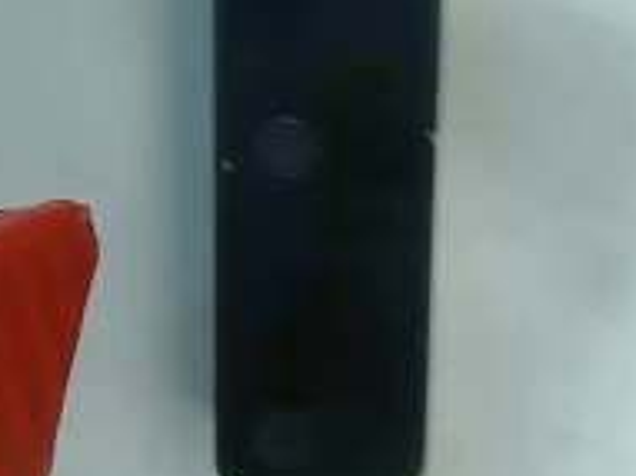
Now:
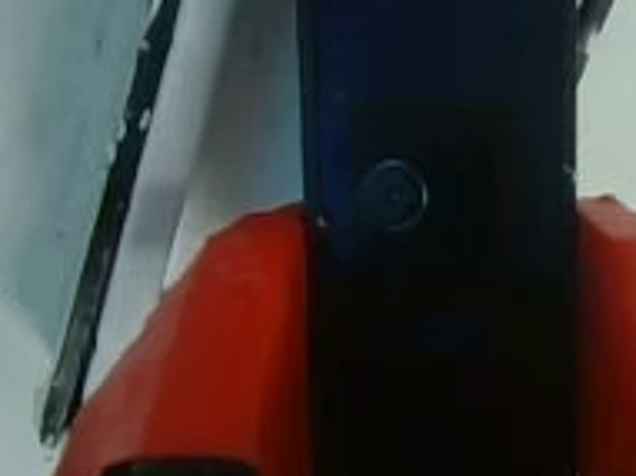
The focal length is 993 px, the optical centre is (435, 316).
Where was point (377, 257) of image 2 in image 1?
moved
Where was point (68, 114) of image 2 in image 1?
out of view
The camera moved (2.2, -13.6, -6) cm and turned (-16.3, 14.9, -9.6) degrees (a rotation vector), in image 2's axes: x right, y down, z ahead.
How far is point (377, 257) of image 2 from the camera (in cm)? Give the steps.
Match in image 1: it moved, so can't triangulate
Depth by eye: about 11.0 cm
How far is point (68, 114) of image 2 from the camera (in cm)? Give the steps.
Match in image 1: out of view, so can't triangulate
Depth by eye: about 12.6 cm
